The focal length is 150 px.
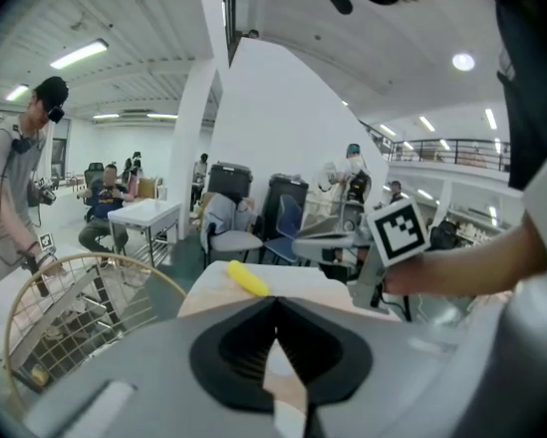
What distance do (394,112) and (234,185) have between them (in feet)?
24.314

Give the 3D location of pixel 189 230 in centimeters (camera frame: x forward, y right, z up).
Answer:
(211.7, -127.9, -17.8)

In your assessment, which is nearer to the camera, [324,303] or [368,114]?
[324,303]

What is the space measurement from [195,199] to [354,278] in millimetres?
3353

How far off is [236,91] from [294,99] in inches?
41.12

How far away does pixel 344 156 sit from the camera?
113.83 inches

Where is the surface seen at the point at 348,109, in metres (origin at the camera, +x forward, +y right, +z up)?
(2.619, 1.589, 2.346)

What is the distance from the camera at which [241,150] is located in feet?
7.970

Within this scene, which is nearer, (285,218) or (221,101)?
(285,218)

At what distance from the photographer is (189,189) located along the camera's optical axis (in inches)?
69.02

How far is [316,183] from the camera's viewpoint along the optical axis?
9.540 feet

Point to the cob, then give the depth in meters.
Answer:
[246, 277], 0.436 meters

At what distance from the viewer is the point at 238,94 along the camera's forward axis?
215.1 centimetres

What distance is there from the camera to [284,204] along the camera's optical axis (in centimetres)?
165.0

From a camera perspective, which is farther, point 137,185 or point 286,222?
point 137,185

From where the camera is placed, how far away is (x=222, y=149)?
236.2 centimetres

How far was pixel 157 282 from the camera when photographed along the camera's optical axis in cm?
107.9

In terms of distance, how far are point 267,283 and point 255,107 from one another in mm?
2825
